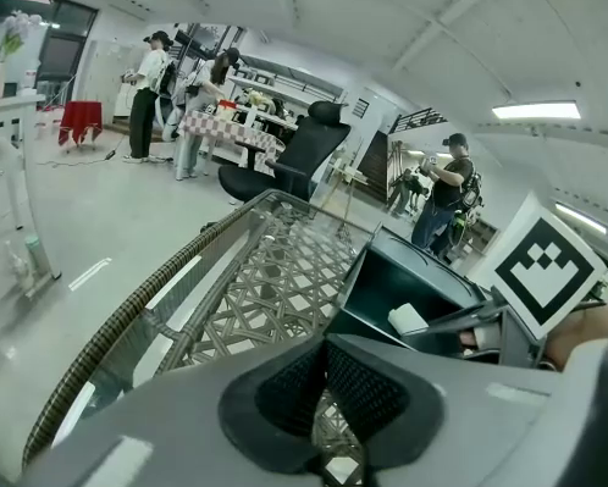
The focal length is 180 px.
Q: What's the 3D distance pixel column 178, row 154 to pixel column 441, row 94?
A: 4.22m
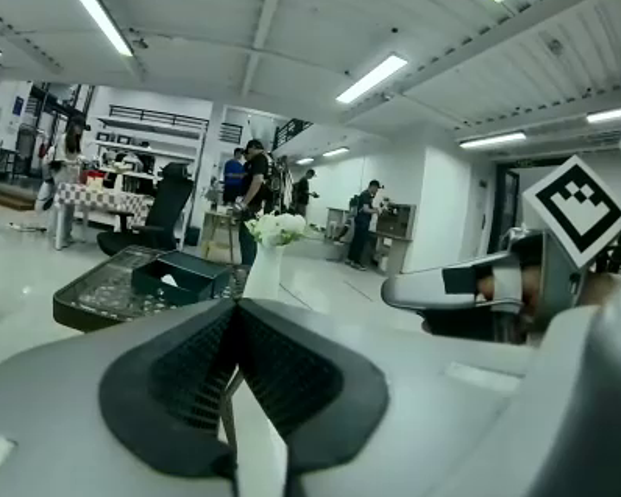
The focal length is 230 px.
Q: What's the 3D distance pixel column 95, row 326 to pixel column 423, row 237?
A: 4.80m
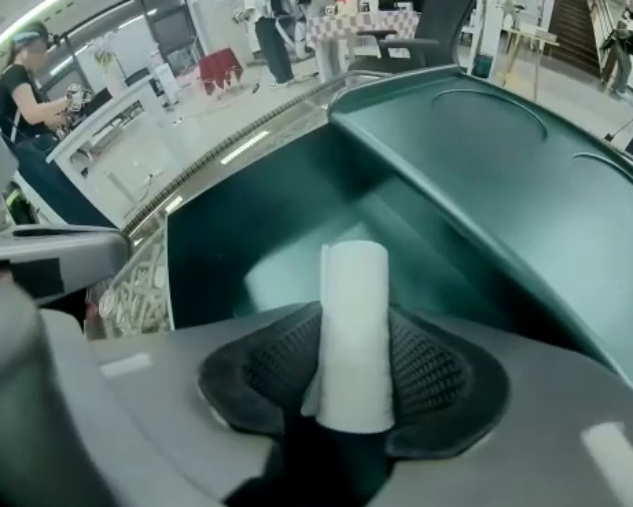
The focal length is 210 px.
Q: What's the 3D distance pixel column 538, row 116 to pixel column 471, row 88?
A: 0.06m
